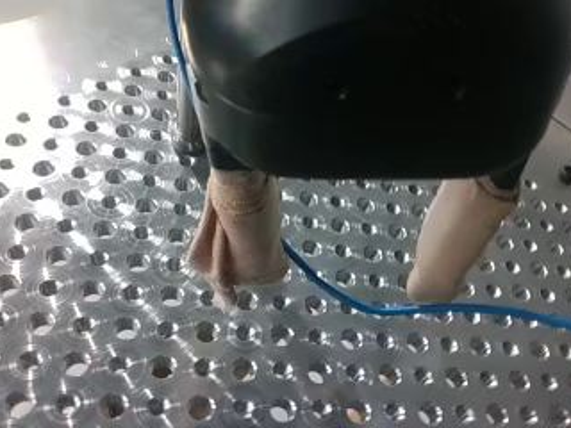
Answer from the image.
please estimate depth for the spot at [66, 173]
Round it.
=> Looks like 9 inches.
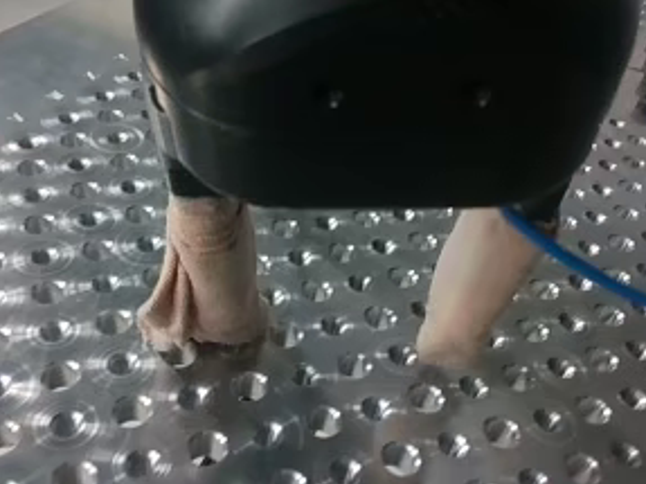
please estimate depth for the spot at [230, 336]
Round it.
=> Looks like 7 inches.
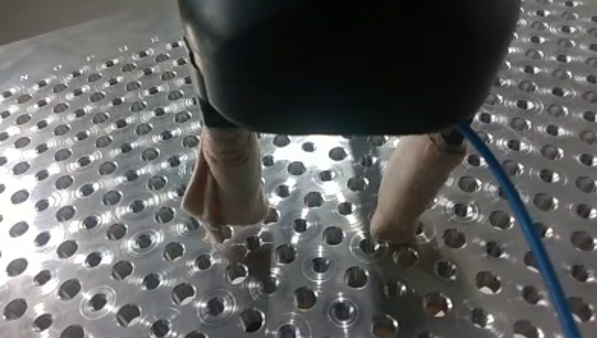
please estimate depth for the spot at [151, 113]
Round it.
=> Looks like 10 inches.
